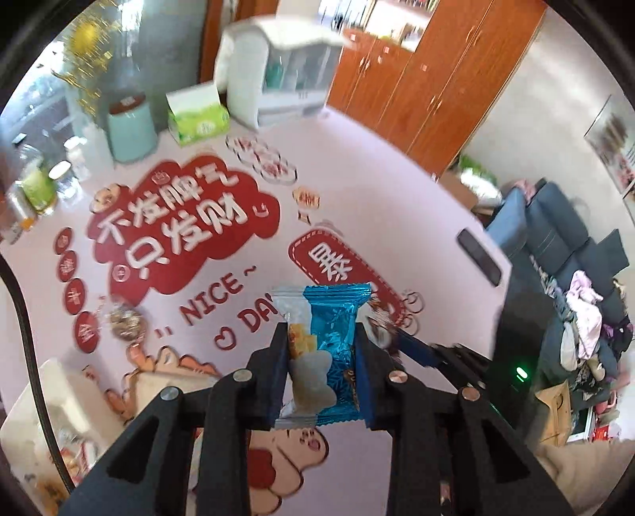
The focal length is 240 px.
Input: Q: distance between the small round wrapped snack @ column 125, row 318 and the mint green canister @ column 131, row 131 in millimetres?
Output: 382 mm
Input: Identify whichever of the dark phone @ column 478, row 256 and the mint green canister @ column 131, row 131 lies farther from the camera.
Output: Looks like the dark phone.
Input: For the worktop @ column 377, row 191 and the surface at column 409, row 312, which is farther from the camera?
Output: The worktop @ column 377, row 191 is the farther one.
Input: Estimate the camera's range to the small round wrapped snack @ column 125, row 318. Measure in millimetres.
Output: That's 227 mm.
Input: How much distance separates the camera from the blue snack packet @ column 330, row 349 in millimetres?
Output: 103 mm from the camera.
